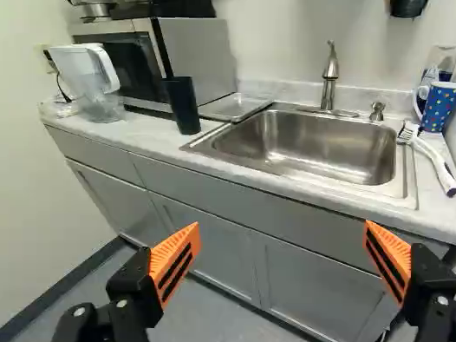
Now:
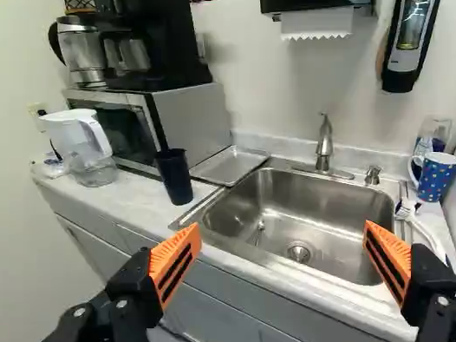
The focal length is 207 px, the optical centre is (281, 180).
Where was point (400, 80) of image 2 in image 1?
[409, 3]
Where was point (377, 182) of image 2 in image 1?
[381, 119]
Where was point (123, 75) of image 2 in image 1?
[127, 8]
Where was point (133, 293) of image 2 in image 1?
on the gripper
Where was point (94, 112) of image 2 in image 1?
[100, 44]
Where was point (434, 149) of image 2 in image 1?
[440, 79]
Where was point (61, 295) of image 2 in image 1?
[75, 240]
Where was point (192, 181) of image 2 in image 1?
[199, 118]
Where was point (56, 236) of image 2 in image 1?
[67, 181]
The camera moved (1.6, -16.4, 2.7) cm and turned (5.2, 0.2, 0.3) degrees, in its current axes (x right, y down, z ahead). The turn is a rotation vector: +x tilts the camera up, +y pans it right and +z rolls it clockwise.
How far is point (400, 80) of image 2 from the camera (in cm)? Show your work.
Match in image 1: (409, 3)
Lens distortion: too large to triangulate
Estimated depth ≈ 59.6 cm
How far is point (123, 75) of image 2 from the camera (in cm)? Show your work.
Match in image 1: (127, 8)
Lens distortion: too large to triangulate
Estimated depth ≈ 72.3 cm
